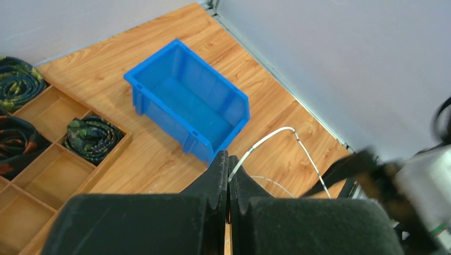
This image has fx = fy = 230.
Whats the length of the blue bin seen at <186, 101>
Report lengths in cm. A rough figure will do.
About 24 cm.
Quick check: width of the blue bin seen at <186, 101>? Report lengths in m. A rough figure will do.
Something like 0.17 m.
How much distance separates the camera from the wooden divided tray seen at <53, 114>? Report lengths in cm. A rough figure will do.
Close to 45 cm.
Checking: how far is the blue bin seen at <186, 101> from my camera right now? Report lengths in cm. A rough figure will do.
The depth is 57 cm.
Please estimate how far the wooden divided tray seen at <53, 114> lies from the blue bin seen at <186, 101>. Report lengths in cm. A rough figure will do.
Approximately 27 cm.
